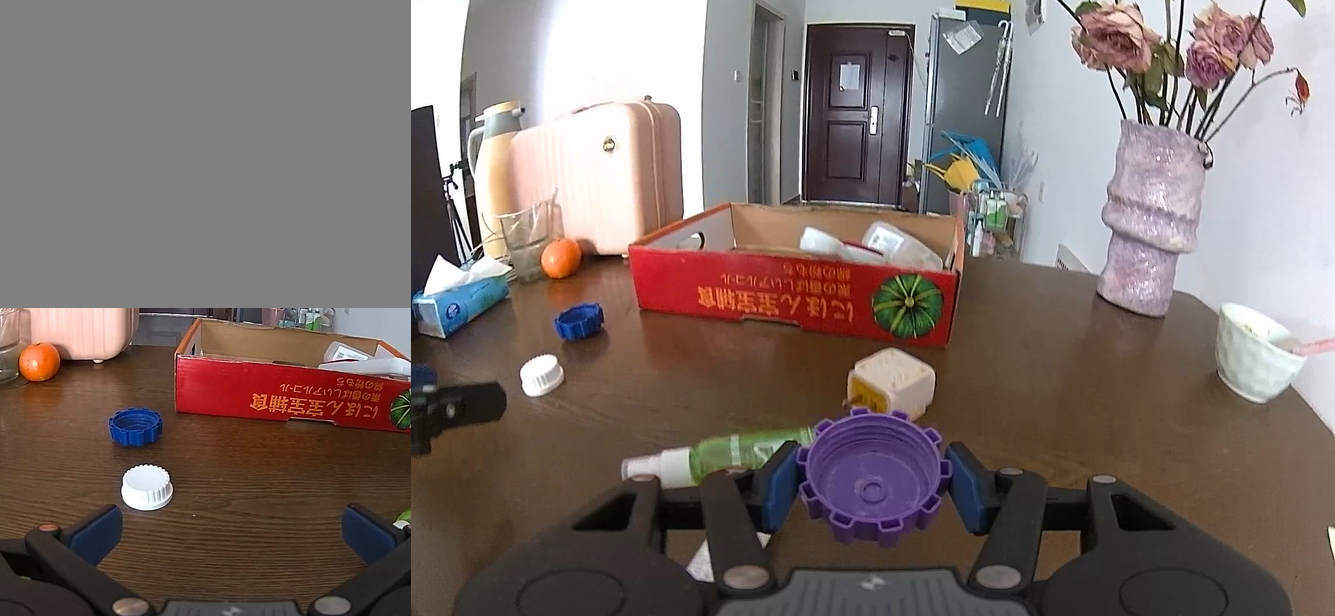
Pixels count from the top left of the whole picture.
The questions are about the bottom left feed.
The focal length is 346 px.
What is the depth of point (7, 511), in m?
0.221
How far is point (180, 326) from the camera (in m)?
4.058
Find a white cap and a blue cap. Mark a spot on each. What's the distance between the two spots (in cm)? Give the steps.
White cap: pixel (148, 487), depth ~ 24.9 cm
Blue cap: pixel (134, 427), depth ~ 33.5 cm
Gap across the image ~ 5.5 cm
Depth gap = 33.5 - 24.9 = 8.6 cm
Total distance = sqrt(gap across the image**2 + depth gap**2) = sqrt(5.5**2 + 8.6**2) = 10.2 cm
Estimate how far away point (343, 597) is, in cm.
6.2
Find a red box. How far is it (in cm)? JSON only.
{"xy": [304, 401], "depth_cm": 37.9}
